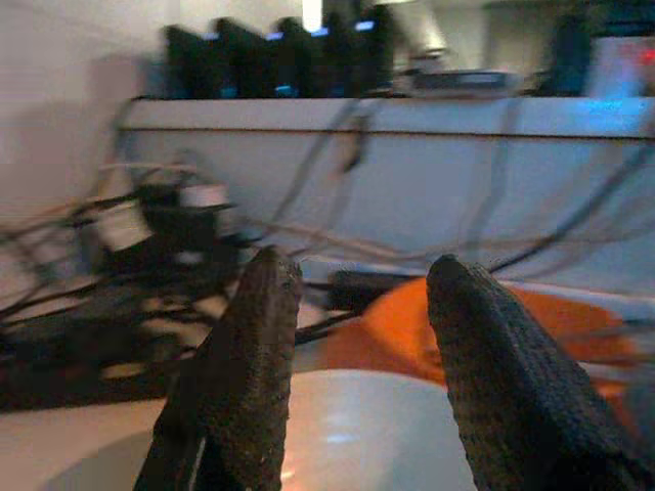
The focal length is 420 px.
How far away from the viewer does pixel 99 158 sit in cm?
57.3

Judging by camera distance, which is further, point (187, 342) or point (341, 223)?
point (341, 223)

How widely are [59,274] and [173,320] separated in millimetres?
220

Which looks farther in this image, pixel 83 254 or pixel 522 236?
pixel 83 254

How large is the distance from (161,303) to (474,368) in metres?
0.429

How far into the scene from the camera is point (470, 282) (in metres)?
0.082

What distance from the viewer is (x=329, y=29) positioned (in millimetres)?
534

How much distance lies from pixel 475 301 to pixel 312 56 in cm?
53.7

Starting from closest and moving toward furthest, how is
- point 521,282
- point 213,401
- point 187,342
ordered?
1. point 213,401
2. point 187,342
3. point 521,282

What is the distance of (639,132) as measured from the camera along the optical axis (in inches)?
15.38

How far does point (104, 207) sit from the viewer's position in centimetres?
46.2

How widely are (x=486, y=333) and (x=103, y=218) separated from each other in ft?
1.564

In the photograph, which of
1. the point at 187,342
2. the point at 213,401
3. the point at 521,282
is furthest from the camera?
the point at 521,282

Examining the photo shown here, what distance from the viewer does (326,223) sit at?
52.9 centimetres

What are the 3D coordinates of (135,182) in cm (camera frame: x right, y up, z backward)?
(-27.8, 9.8, -58.3)

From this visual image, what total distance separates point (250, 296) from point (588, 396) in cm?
5.6

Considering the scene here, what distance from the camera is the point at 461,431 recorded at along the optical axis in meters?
0.078

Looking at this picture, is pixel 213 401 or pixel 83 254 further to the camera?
pixel 83 254

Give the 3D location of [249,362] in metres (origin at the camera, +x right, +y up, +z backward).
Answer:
(-0.013, -0.017, -0.064)

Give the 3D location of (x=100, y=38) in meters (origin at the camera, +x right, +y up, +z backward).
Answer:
(-0.320, 0.298, -0.565)

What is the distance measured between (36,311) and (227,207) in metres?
0.236

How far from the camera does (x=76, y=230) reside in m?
0.533

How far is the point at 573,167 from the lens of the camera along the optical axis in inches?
16.24
